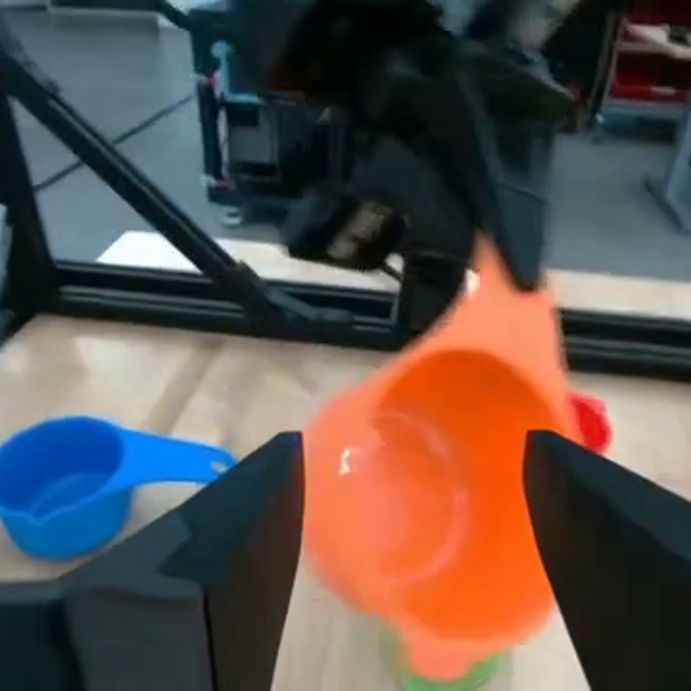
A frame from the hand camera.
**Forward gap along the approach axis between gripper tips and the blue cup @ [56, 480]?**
0.236 m.

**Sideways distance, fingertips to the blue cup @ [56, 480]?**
0.195 m left.

